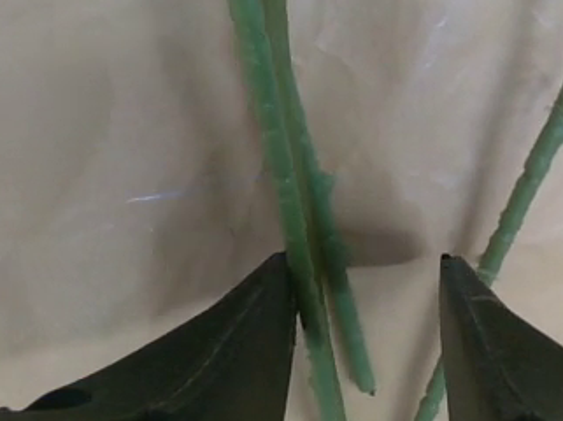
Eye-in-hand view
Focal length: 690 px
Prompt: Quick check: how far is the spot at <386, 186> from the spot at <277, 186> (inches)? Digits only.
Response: 1.0

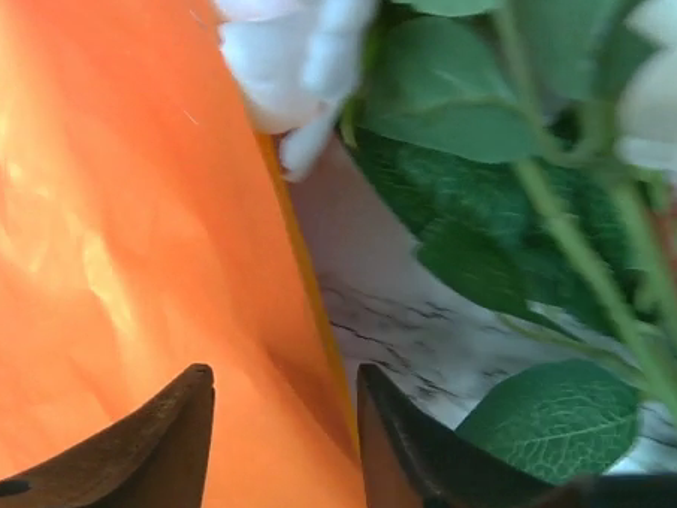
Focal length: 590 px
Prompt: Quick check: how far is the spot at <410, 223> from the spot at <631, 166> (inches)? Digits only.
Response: 1.5

